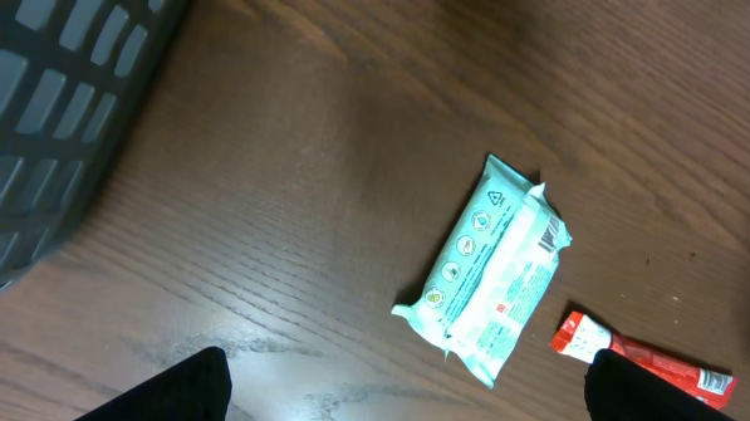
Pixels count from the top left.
In the picture, is moving to the small barcode at (x=712, y=382) from the centre a move towards or away from the left edge? -> away from
If the image were flipped only top to bottom, which side of the small barcode at (x=712, y=382) would the pale green packet at (x=470, y=313) be on, right or left? -> left
